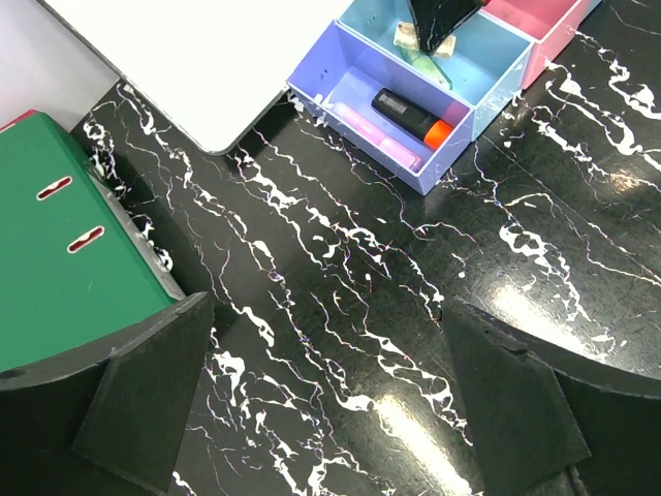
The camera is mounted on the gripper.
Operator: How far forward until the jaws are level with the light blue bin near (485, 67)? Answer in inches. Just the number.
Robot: 12.8
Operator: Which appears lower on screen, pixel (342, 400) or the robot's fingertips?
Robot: Pixel (342, 400)
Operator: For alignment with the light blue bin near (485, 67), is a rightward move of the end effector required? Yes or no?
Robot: Yes
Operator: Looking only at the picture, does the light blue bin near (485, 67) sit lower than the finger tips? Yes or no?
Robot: No
